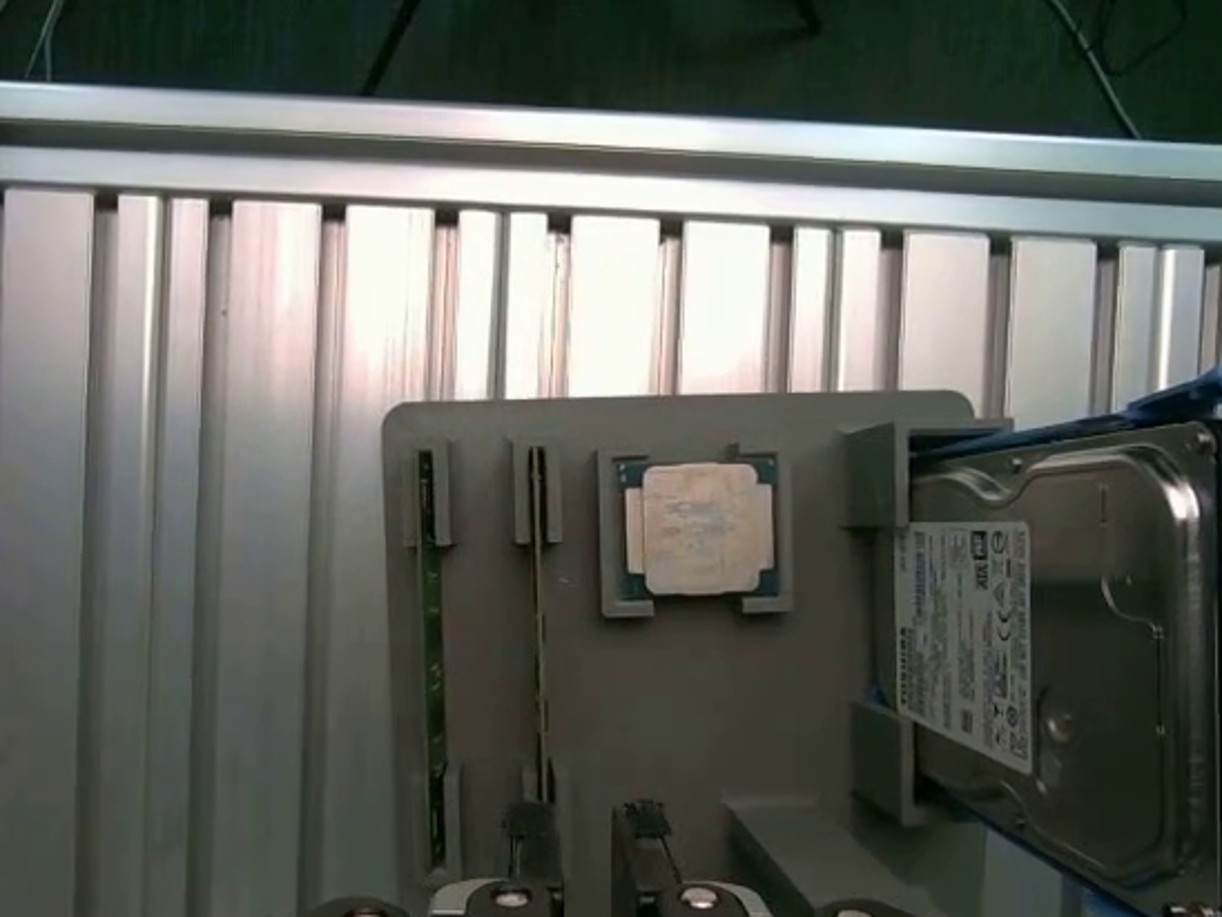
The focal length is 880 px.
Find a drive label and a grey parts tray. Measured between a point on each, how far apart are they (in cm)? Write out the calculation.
Drive label: pixel (962, 574), depth ≈ 24.1 cm
Grey parts tray: pixel (685, 701), depth ≈ 30.5 cm
Gap in the image plane ≈ 8.0 cm
Depth gap = 30.5 - 24.1 = 6.4 cm
Total distance = sqrt(gap in the image plane^2 + depth gap^2) = sqrt(8.0^2 + 6.4^2) = 10.2 cm
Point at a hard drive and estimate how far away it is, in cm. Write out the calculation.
Location: (1091, 545)
Opposite edges: (1069, 438), (1069, 869)
Apparent span = 869 - 438 = 431 px
Actual span ≈ 9.9 cm
Depth = focal length * actual span / apparent span = 880 * 9.9 / 431 = 20.2 cm
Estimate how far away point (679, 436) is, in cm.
30.5
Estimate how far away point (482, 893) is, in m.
0.108
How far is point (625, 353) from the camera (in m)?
0.312
